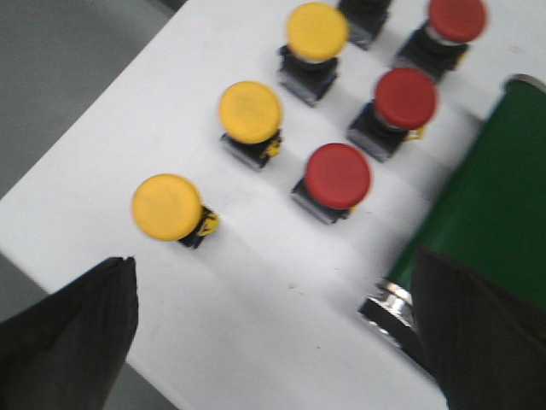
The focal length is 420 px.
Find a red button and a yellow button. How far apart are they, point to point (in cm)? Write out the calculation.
Red button: pixel (338, 178), depth: about 23.2 cm
Yellow button: pixel (317, 29), depth: about 25.2 cm
Offset in the image plane: about 9.0 cm
Depth offset = 25.2 - 23.2 = 2.0 cm
Straight-line distance = sqrt(offset in the image plane^2 + depth offset^2) = sqrt(9.0^2 + 2.0^2) = 9.2 cm
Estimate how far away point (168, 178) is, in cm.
23.1
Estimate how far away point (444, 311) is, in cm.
9.7
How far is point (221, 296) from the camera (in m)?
0.288
